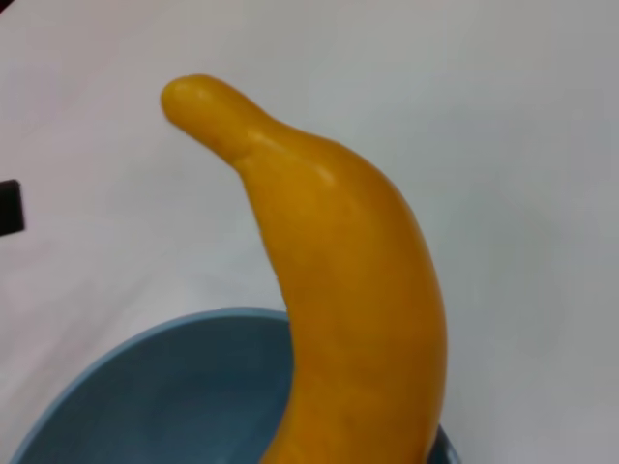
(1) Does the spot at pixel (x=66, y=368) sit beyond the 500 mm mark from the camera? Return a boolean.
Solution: False
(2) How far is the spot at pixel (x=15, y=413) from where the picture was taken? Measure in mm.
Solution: Around 360 mm
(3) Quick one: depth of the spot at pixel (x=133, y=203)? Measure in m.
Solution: Around 0.438 m
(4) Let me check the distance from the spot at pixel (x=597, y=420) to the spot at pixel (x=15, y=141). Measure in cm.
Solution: Around 50.3 cm
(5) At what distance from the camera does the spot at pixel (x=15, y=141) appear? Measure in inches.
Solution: Around 20.9 in
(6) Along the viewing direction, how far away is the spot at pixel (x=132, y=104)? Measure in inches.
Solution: Around 20.1 in
